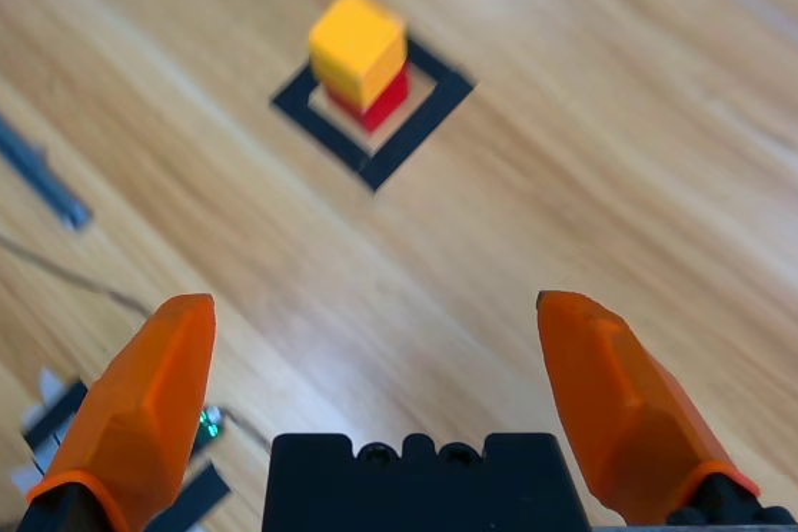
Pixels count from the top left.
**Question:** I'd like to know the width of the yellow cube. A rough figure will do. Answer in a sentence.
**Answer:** Width-wise, the yellow cube comes in at 5 centimeters.

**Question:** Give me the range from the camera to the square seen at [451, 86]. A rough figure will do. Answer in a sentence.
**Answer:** The distance from the camera to the square seen at [451, 86] is 38 centimeters.

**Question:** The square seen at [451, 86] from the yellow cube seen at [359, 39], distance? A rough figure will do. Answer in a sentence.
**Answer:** In the real scene, the square seen at [451, 86] and the yellow cube seen at [359, 39] are separated by 10 centimeters, point to point.

